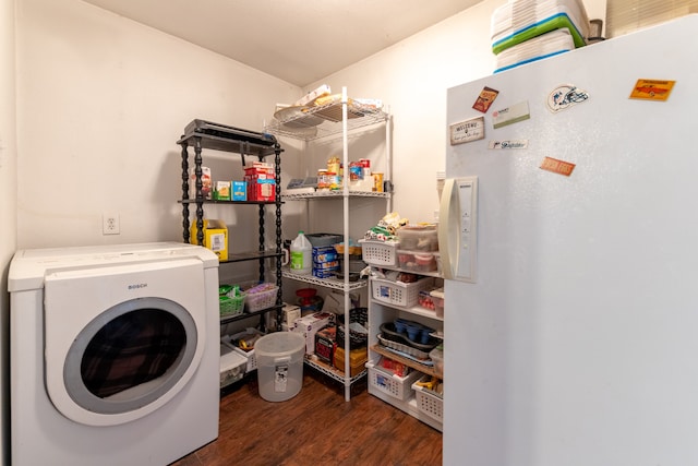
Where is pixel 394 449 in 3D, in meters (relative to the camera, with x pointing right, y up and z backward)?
(0.21, -1.02, -1.38)

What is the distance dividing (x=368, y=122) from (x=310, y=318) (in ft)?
4.85

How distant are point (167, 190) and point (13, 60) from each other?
85 cm

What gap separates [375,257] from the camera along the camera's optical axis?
1662 millimetres

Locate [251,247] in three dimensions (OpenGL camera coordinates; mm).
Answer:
(-779, -113, -2334)

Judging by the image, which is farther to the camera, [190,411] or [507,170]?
[190,411]

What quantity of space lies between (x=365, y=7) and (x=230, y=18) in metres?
0.80

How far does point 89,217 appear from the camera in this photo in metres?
1.65

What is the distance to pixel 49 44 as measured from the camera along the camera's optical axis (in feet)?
4.98

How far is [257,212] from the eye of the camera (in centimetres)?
235

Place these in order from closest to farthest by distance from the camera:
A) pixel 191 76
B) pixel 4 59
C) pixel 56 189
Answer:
pixel 4 59
pixel 56 189
pixel 191 76

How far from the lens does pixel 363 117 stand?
2096 mm

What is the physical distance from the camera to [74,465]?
107 centimetres

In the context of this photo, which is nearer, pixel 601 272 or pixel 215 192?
pixel 601 272

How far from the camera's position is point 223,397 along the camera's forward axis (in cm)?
176

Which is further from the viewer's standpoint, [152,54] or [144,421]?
[152,54]

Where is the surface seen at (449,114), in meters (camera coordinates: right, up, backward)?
(0.33, 0.39, -0.96)

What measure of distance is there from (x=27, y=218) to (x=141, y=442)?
4.11ft

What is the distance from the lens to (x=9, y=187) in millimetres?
1136

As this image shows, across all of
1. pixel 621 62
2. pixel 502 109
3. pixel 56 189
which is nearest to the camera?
pixel 621 62

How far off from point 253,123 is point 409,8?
136 cm

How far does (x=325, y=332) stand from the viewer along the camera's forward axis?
2.01 metres

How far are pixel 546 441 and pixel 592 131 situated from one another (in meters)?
0.80
